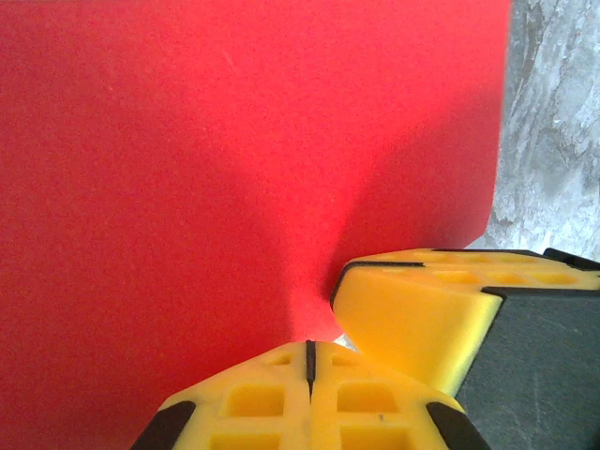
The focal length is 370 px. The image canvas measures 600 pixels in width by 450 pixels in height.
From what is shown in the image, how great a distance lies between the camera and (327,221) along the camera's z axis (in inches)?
4.02

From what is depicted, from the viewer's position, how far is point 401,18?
103 millimetres

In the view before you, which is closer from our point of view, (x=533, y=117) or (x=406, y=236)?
(x=406, y=236)

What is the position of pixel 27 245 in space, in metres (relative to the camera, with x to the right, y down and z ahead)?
(-0.046, 0.003, 0.060)

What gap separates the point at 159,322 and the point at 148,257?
0.61 inches

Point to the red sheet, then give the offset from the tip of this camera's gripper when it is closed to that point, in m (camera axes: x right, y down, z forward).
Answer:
(234, 169), offset (-0.016, -0.047, -0.013)

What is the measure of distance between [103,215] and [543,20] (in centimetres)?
19.4

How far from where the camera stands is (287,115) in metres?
0.09

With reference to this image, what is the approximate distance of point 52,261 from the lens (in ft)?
0.21

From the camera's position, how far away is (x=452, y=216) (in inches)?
6.03

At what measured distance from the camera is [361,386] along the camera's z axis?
70 millimetres

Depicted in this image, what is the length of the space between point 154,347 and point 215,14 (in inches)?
2.73

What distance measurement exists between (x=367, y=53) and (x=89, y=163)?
0.07 m

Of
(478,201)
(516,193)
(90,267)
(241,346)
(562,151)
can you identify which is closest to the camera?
(90,267)

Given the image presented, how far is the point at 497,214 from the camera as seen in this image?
7.43 inches

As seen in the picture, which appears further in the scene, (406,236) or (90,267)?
(406,236)

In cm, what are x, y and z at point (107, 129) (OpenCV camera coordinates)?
(-3.4, -1.7, 6.3)

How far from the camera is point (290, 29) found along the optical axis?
8.0 centimetres
